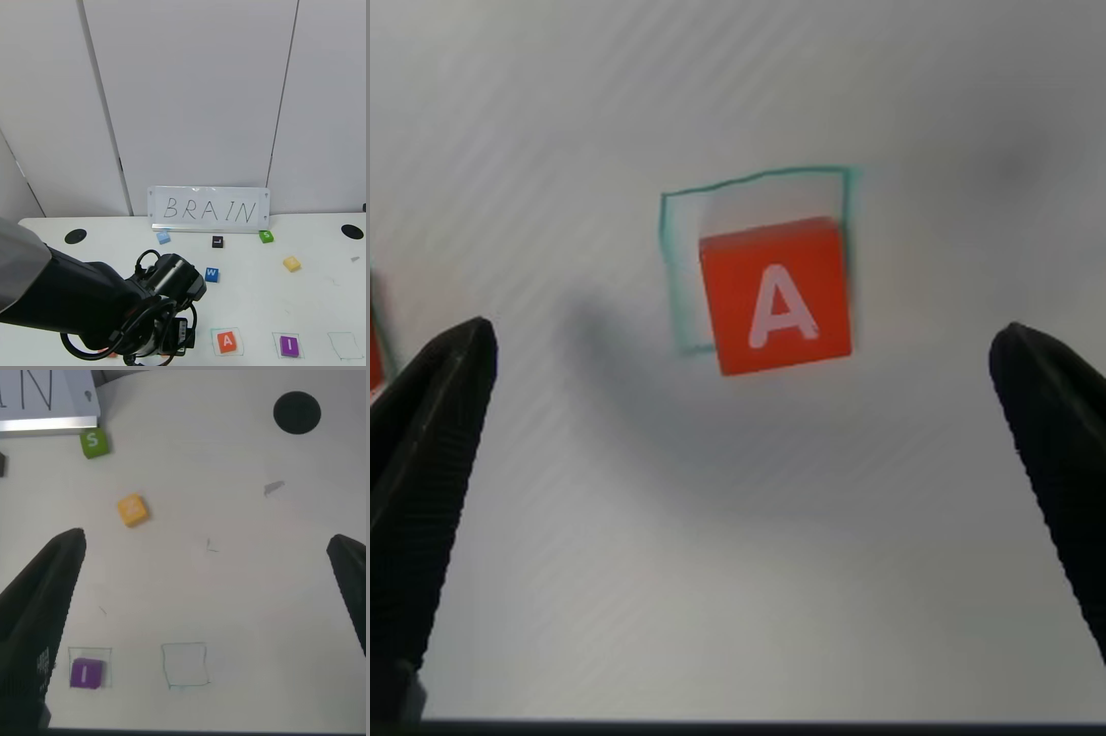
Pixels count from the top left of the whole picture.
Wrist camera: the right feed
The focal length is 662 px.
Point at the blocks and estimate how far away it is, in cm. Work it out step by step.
Pixel: (775, 297)
Edge pixels: (710, 307), (845, 284)
Size in the image = √((845 − 710)² + (307 − 284)²) = 137 px
Real size ≈ 2.9 cm
Depth = focal length × real size / size in the image = 662 × 2.9 / 137 = 14.0 cm
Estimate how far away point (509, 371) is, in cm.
16.3
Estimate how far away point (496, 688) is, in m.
0.202
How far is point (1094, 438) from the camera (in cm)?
9.0
